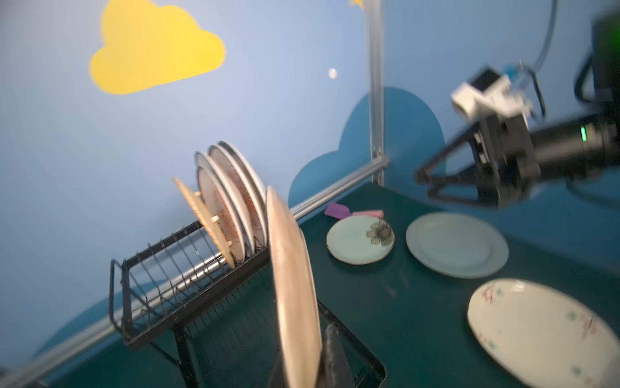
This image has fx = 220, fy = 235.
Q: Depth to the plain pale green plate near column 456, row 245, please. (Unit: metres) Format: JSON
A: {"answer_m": 0.570}
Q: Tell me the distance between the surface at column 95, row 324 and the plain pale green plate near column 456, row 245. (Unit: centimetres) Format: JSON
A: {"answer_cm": 94.6}
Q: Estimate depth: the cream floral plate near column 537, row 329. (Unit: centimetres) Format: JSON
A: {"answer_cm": 39.8}
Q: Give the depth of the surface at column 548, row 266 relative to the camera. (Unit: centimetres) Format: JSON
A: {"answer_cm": 48.9}
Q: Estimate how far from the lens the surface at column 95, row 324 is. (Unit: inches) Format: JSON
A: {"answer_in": 21.5}
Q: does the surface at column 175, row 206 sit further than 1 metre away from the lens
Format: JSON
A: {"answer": false}
